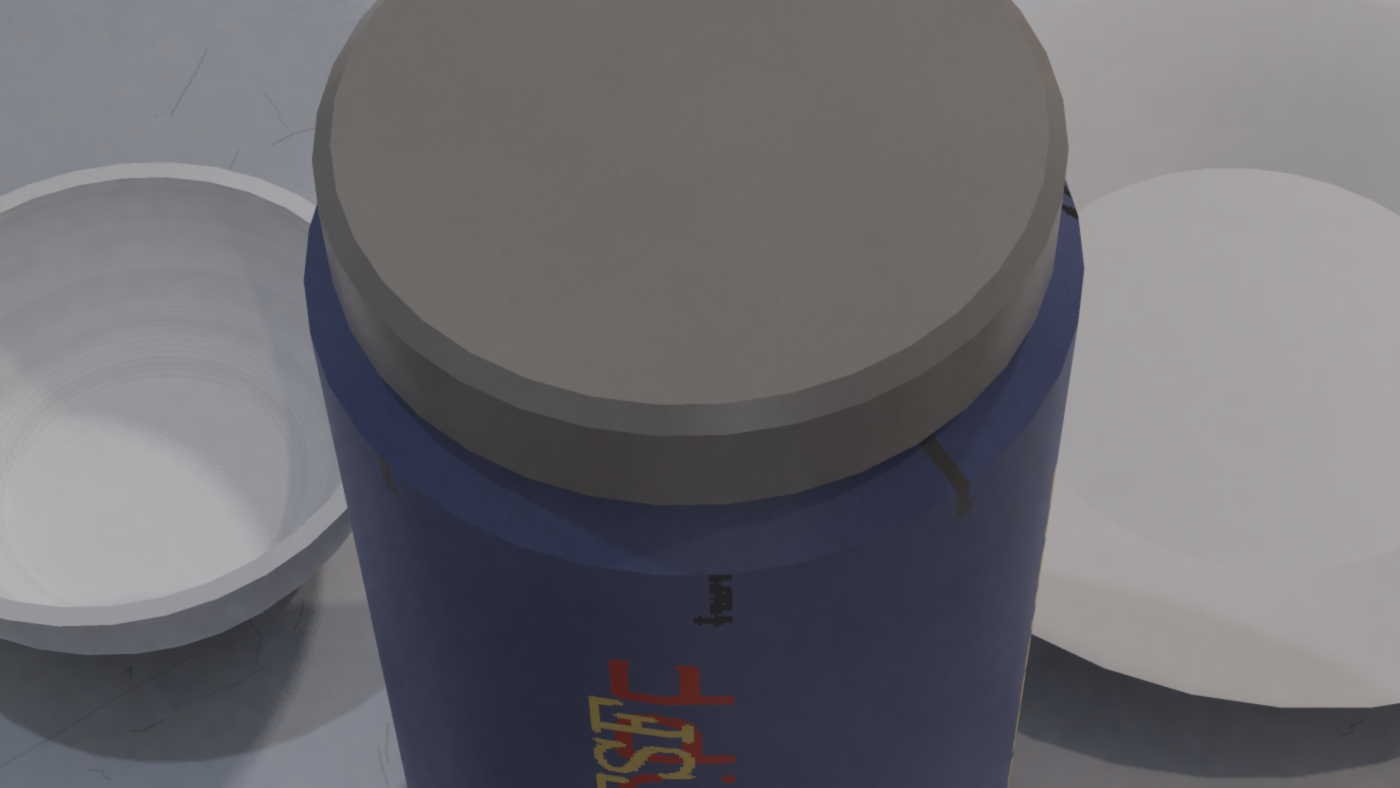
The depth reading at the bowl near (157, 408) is 16.7 inches.
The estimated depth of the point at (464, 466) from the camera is 10.3 inches.
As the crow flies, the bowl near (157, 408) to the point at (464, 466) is 6.8 inches.
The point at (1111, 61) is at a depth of 17.7 inches.
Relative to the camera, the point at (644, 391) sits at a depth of 9.7 inches.
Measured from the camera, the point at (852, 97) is 10.5 inches away.
